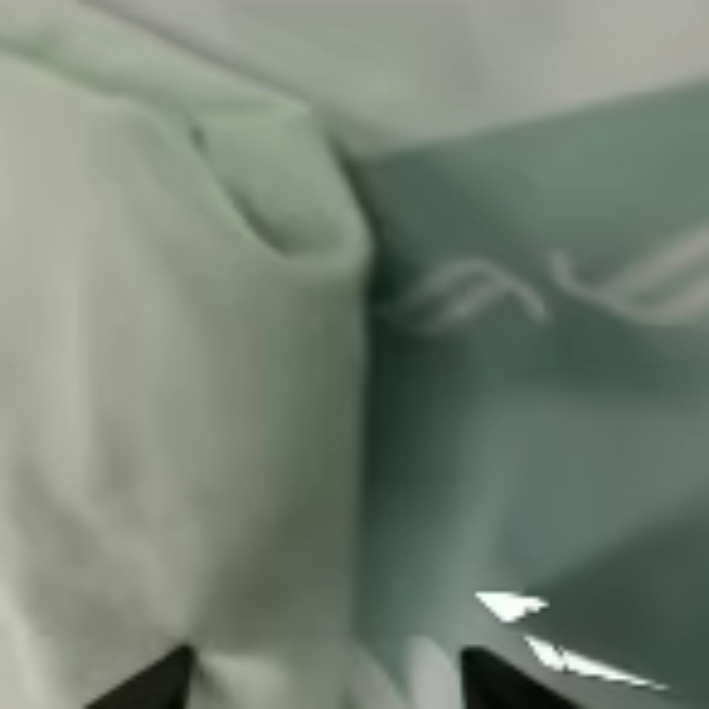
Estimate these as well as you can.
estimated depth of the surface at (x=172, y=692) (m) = 0.168
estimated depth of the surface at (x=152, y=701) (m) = 0.161
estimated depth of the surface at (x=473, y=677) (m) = 0.179
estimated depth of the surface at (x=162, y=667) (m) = 0.178
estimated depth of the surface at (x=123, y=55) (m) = 0.202
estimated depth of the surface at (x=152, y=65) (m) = 0.200
